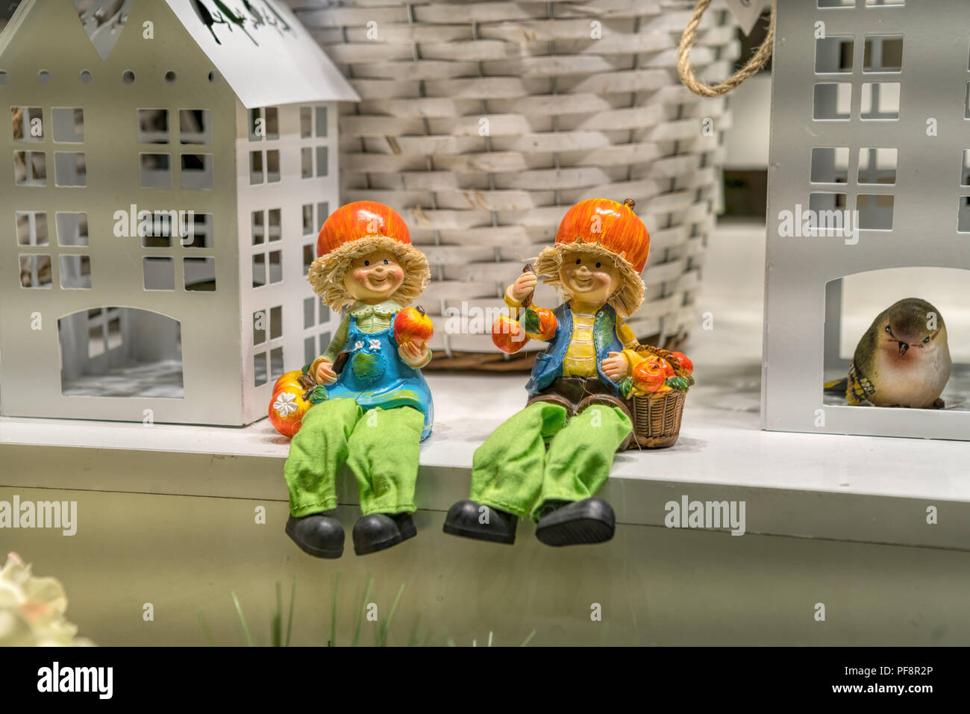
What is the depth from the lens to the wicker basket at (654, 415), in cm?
88.7
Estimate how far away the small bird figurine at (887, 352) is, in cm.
93.0
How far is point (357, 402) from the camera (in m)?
0.89
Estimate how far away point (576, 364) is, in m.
0.88
